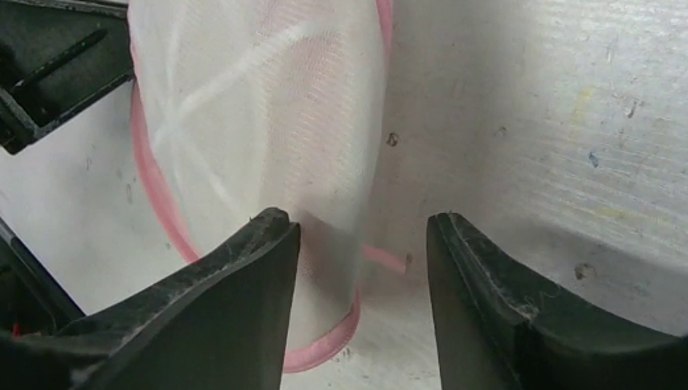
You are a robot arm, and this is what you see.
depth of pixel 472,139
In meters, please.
0.179 m
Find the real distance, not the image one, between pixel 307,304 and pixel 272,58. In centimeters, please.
6.6 cm
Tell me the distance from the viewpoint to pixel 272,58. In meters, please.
0.150 m
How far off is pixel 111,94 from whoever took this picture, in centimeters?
35.8 cm
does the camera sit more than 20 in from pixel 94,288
no
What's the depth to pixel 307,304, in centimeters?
15.7 cm
